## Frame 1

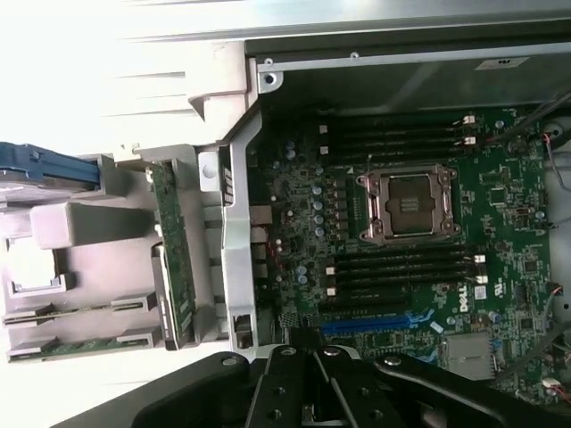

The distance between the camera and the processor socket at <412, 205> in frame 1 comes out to 35 cm.
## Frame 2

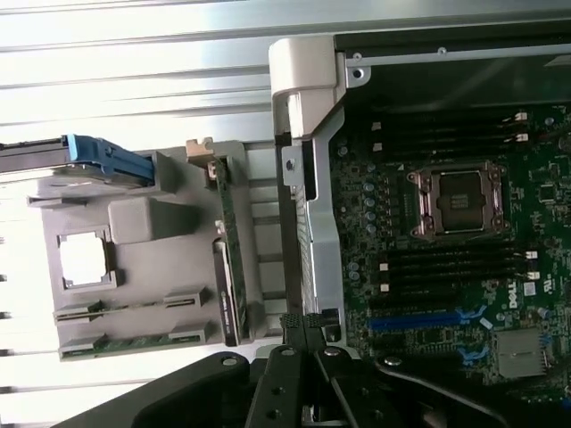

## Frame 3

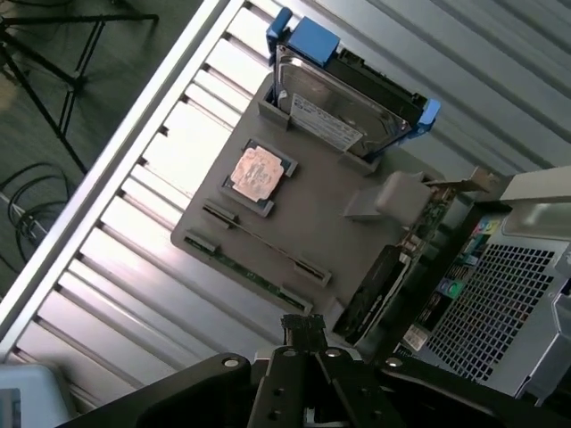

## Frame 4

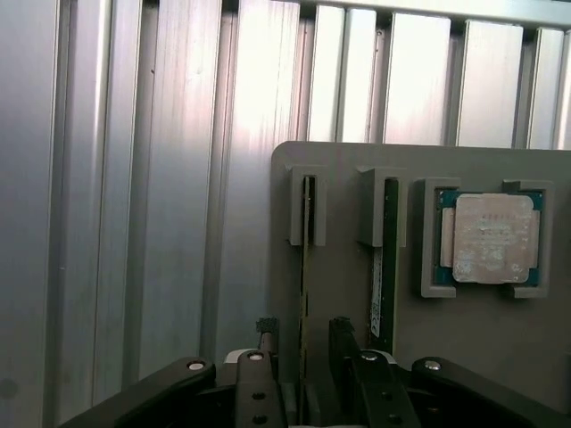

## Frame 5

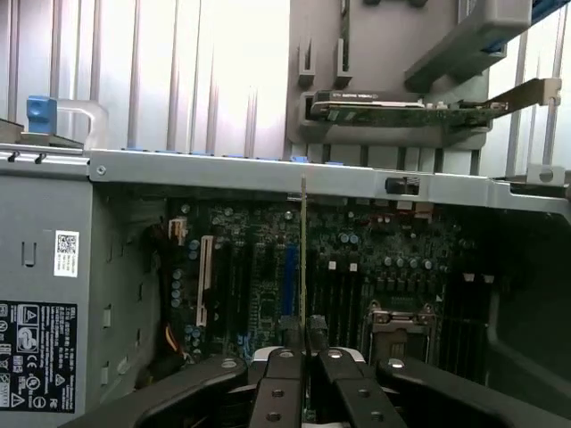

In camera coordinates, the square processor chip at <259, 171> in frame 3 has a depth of 35 cm.
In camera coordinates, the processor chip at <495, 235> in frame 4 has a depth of 17 cm.
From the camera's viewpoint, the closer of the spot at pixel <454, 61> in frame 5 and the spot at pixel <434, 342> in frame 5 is the spot at pixel <454, 61> in frame 5.
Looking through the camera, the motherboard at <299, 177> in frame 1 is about 35 cm away.
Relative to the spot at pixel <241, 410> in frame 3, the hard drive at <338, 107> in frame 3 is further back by 15 cm.
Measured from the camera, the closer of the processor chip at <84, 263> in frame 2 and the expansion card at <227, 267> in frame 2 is the expansion card.
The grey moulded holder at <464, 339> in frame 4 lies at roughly 18 cm from the camera.
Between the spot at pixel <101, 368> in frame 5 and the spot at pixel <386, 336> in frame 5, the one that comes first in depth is the spot at pixel <101, 368> in frame 5.
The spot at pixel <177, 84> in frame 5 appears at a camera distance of 35 cm.
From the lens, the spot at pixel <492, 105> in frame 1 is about 35 cm away.
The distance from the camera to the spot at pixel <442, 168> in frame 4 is 18 cm.
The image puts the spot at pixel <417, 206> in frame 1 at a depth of 35 cm.
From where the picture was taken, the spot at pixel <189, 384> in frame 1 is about 9 cm away.
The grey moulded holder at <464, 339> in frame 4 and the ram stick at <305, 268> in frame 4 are 10 cm apart.
